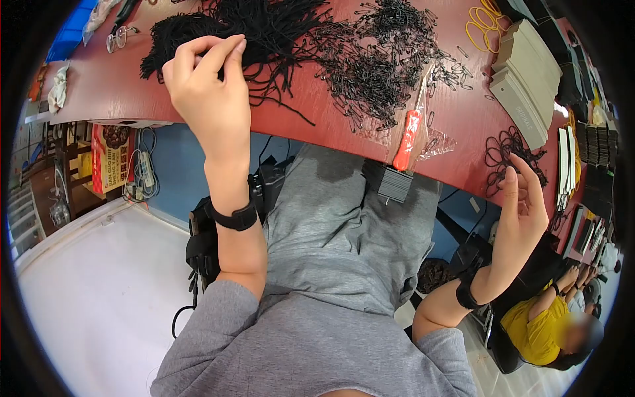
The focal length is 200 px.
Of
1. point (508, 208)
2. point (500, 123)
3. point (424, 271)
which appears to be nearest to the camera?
point (508, 208)

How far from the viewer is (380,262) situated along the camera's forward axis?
413mm

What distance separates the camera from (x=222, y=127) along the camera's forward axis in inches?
5.65

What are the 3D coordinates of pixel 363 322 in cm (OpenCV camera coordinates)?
(6.3, 16.8, 24.8)

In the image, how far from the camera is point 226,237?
0.243 meters

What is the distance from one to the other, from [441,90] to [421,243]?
334mm

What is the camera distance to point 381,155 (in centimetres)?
19.8

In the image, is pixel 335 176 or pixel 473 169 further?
pixel 335 176

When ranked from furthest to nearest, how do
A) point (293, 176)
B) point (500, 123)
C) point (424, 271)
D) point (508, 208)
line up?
point (424, 271) > point (293, 176) > point (500, 123) > point (508, 208)

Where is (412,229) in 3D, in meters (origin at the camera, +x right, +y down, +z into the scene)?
(0.198, 0.055, 0.399)

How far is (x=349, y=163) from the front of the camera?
403 millimetres

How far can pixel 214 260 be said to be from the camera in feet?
0.951

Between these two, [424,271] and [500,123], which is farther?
[424,271]

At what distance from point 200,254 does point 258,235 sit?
108mm

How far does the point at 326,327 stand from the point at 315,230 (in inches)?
8.22

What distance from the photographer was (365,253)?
396 millimetres

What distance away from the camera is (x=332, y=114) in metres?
0.188

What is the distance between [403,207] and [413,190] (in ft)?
0.147

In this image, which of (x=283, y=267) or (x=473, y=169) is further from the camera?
(x=283, y=267)

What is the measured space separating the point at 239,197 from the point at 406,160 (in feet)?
0.583

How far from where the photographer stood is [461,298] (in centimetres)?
21.1

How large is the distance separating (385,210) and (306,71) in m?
0.319

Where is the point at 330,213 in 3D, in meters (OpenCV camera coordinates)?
(0.023, 0.019, 0.397)
